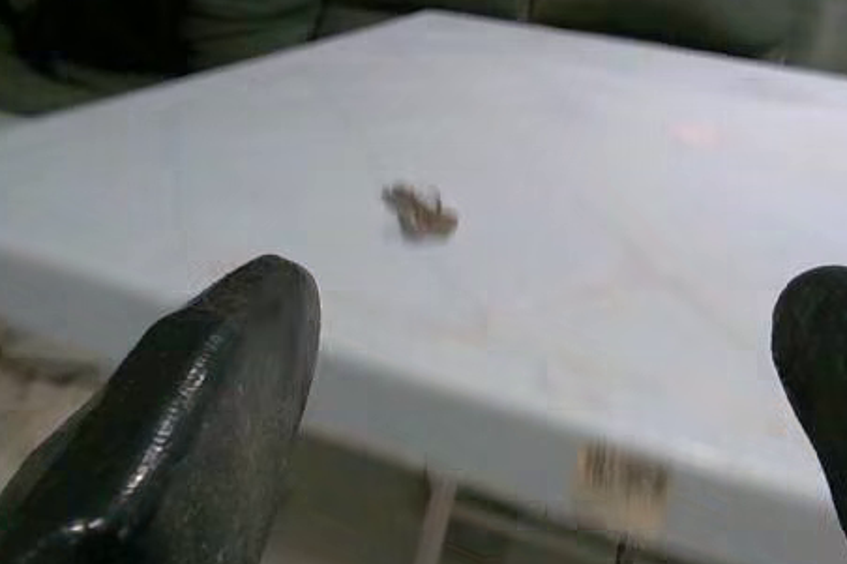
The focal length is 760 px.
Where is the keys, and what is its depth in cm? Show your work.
Location: (418, 208)
Opposite edges: (392, 211), (456, 211)
Size in pixels = 456 − 392 = 64 px
Physical size ≈ 3.3 cm
Depth = focal length × physical size ÷ size in pixels = 760 × 3.3 ÷ 64 = 39.2 cm
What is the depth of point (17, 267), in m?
0.328
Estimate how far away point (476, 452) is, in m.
0.275
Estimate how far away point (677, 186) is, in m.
0.486
